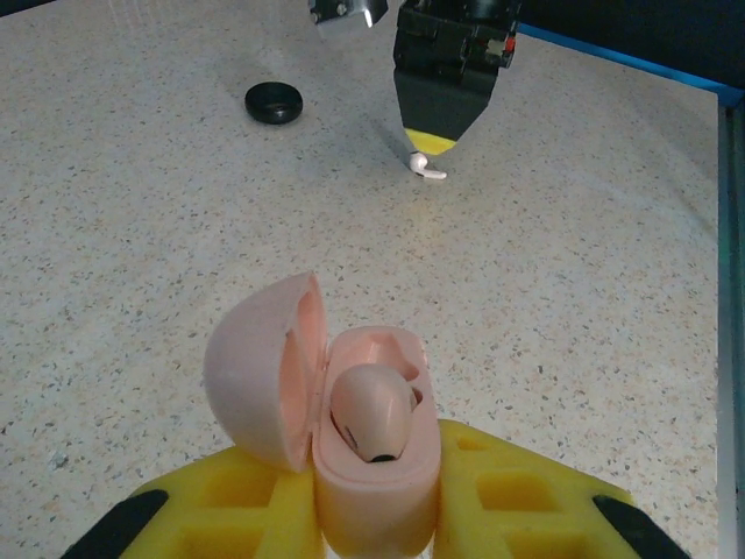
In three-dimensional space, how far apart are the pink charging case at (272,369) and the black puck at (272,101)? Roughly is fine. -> 14in
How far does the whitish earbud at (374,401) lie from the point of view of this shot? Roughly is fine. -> Approximately 3in.
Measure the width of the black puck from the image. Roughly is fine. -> Probably around 2in.
